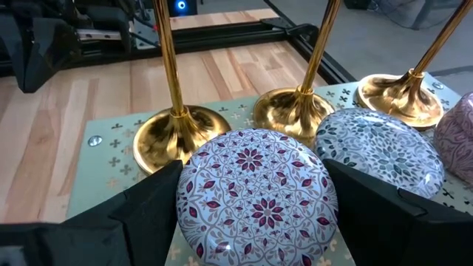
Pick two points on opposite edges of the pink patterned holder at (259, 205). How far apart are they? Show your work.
Physical size ≈ 5.7 cm
Opposite edges: (177, 197), (335, 197)
Apparent size = 335 - 177 = 158 px
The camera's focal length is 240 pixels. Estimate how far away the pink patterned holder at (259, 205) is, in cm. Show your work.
Depth = focal length * physical size / apparent size = 240 * 5.7 / 158 = 8.7 cm
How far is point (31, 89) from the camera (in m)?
0.241
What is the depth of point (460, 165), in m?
0.148
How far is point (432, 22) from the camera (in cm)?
270.2
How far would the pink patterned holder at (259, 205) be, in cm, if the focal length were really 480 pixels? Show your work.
Depth = focal length * physical size / apparent size = 480 * 5.7 / 158 = 17.3 cm
